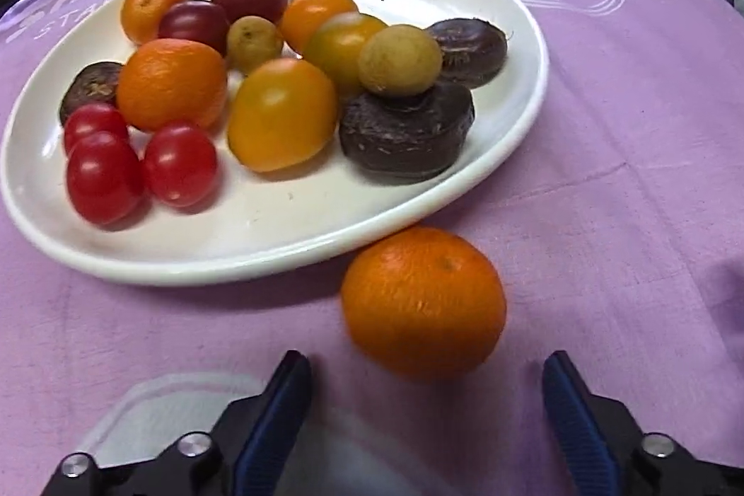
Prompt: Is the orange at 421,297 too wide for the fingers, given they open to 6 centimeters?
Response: no

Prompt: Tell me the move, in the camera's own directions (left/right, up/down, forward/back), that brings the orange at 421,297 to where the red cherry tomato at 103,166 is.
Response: 10.5 centimeters to the left / 3.9 centimeters up / 1.0 centimeters forward

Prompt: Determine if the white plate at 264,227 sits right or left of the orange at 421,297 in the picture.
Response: left

